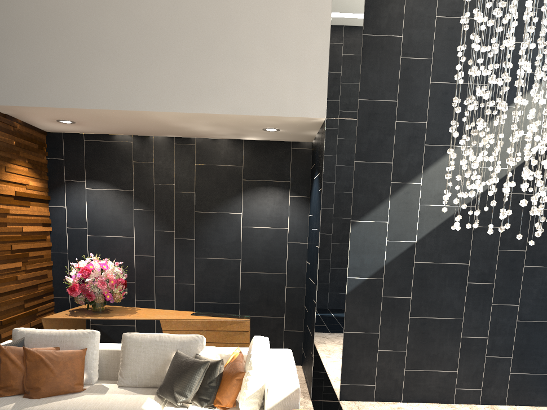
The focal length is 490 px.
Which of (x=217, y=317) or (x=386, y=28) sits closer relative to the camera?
(x=386, y=28)

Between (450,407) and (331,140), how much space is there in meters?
2.93

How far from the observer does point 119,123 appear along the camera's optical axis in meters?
5.52

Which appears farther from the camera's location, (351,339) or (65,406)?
(351,339)

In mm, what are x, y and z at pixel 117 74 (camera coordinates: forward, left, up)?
(4891, 1448, 1172)

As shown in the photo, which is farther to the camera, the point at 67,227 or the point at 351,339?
the point at 67,227

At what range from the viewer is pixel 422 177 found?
4897mm

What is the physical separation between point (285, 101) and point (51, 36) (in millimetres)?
2205

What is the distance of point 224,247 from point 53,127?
234 centimetres

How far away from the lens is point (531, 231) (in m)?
4.89

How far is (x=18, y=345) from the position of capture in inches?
146

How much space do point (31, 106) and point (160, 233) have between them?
195 cm

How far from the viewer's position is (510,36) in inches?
141

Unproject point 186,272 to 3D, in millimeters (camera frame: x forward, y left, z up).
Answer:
(6097, 1098, -830)

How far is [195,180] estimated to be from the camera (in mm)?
6151

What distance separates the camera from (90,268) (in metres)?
5.26

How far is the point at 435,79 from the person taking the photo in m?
4.94

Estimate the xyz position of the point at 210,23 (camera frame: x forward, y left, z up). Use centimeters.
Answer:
(492, 58, 160)

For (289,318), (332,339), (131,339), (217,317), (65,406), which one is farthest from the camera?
(289,318)

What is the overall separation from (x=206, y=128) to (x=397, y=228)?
2.32 metres

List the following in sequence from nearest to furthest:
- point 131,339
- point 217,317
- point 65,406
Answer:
point 65,406, point 131,339, point 217,317

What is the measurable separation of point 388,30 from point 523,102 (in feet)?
6.32

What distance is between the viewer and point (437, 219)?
4.88 metres
